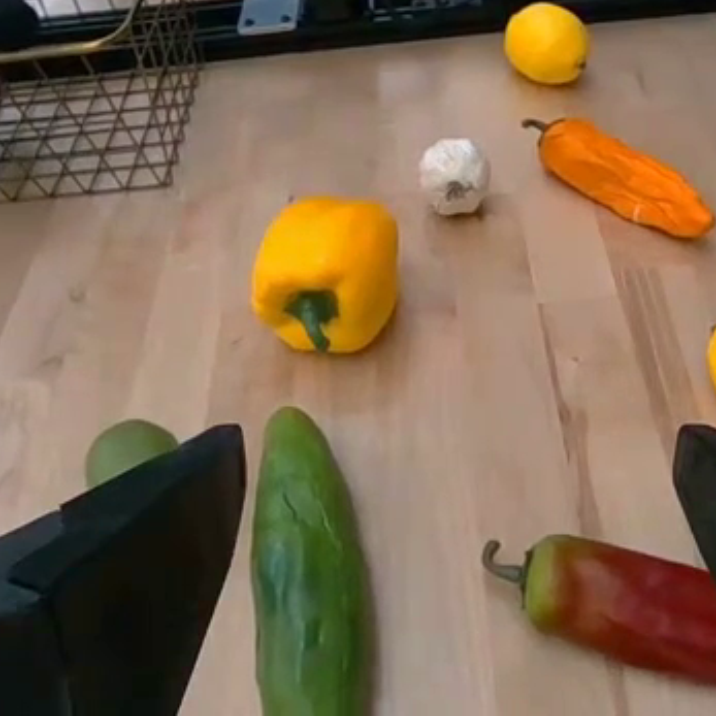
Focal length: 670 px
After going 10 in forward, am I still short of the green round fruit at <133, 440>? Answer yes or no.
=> no
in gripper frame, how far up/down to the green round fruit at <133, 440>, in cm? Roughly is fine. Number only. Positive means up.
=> -9
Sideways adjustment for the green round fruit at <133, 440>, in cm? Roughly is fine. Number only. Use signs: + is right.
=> -13
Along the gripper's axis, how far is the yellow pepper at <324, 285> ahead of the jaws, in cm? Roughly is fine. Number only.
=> 23
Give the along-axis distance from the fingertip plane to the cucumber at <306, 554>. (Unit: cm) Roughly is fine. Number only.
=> 13
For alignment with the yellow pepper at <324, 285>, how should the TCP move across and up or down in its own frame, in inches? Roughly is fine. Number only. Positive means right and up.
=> [-2, -1]
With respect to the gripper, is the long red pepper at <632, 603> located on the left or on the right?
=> right
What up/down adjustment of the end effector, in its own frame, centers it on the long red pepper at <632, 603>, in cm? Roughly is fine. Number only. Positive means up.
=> -12
